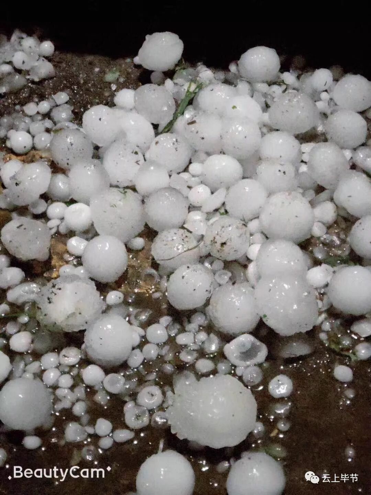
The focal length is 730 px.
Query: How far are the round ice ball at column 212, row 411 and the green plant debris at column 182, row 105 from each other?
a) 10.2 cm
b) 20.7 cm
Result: b
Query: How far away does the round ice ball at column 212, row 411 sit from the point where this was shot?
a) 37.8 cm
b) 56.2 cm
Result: a
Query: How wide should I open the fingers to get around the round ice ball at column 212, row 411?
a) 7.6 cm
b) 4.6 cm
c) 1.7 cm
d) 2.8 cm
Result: b
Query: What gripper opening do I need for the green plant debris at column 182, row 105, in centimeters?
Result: 0.5 cm.
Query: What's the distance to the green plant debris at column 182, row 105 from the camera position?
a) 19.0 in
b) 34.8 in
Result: a
